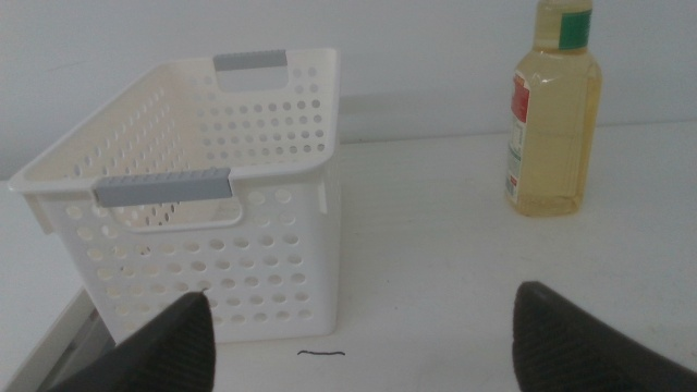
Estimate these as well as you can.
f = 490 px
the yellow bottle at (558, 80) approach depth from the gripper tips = 27.6 cm
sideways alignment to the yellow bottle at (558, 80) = right: 15.4 cm
